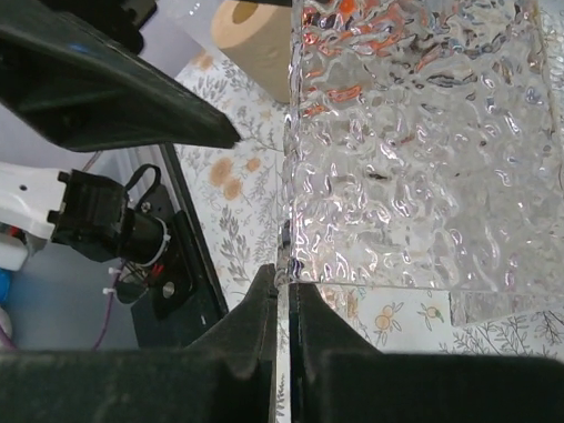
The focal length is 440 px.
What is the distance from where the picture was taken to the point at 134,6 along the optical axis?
0.620 ft

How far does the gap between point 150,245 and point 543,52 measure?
19.06 inches

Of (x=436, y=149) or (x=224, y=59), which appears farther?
(x=224, y=59)

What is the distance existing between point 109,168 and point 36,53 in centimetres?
64.9

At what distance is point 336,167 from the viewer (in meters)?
0.117

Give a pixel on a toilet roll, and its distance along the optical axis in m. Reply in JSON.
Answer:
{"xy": [251, 40], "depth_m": 0.434}

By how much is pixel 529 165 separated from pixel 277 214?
14.18 inches

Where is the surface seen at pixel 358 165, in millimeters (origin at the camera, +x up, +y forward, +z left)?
(12, 117, -20)

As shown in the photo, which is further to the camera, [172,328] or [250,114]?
[250,114]

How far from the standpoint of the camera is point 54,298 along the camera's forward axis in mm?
708

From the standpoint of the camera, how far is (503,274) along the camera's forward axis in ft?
0.355

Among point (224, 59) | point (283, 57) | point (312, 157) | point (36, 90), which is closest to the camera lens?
point (312, 157)

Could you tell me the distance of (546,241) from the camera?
0.111m

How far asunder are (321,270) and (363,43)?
70 mm

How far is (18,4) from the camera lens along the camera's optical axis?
123mm

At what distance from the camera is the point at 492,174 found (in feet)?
0.382

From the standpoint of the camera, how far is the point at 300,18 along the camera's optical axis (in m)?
0.133

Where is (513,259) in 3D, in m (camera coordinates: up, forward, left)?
(-0.012, 0.109, -0.059)
